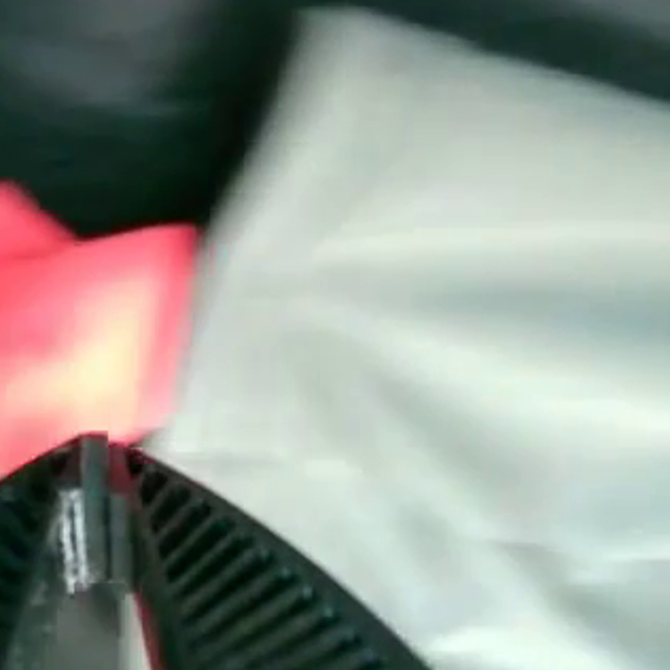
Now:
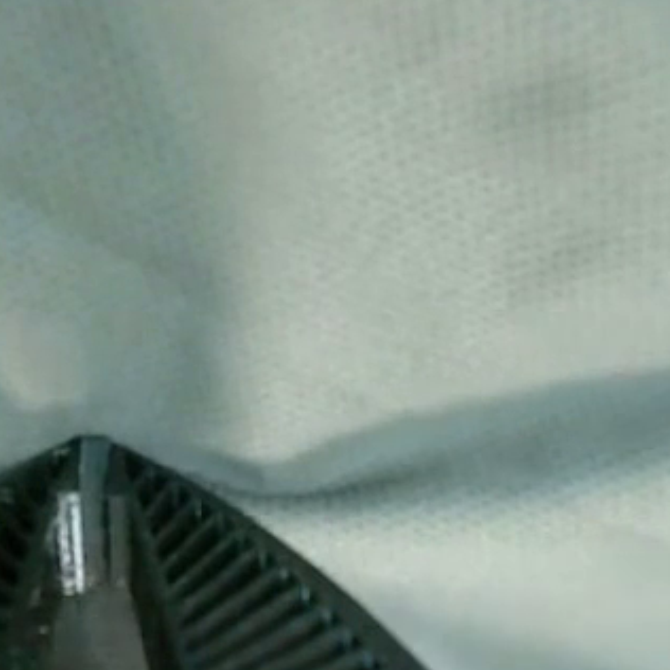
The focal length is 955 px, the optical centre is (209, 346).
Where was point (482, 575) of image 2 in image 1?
out of view
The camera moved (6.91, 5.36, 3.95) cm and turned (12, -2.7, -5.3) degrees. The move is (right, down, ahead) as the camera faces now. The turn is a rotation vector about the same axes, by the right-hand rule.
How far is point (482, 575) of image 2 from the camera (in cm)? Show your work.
In image 1: out of view, so can't triangulate
Depth by eye ≈ 14.9 cm
